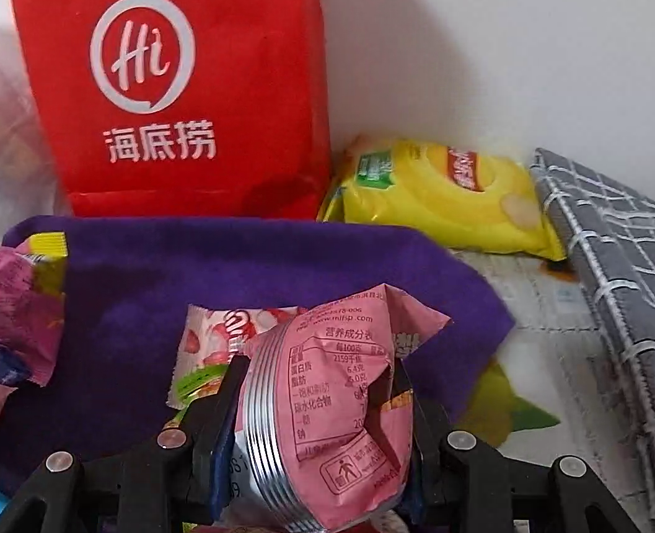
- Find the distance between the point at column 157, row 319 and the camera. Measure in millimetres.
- 224 millimetres.
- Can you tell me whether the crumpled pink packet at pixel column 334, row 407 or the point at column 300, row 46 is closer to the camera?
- The crumpled pink packet at pixel column 334, row 407 is closer to the camera.
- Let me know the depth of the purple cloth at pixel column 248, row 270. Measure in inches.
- Looks like 9.9 inches.
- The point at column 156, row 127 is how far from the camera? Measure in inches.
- 9.0 inches, roughly.
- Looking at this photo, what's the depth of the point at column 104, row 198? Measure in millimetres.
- About 272 millimetres.
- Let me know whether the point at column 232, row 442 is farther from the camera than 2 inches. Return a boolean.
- True
